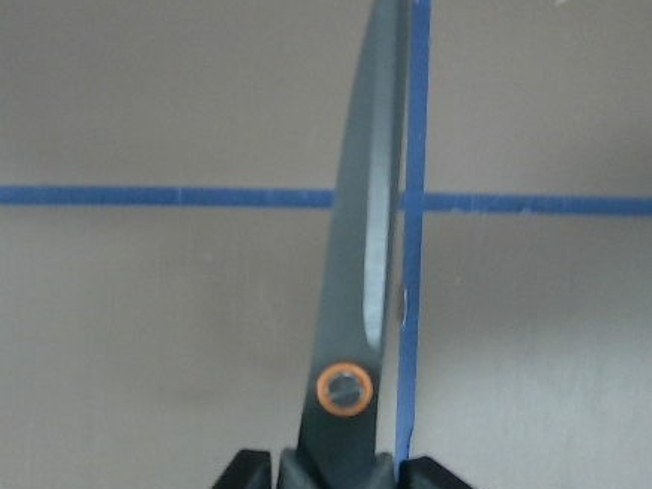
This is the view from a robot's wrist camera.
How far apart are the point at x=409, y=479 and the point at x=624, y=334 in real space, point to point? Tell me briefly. ~28.7 centimetres
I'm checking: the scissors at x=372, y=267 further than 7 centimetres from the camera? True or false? true
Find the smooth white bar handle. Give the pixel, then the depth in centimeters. No smooth white bar handle in view, so I can't say.
